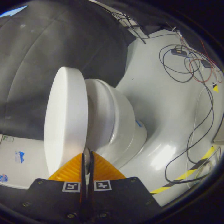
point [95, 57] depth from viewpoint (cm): 58.4
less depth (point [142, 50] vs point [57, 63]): point [57, 63]
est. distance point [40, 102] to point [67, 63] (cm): 35.1
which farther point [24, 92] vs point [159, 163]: point [24, 92]
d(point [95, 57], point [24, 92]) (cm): 53.7
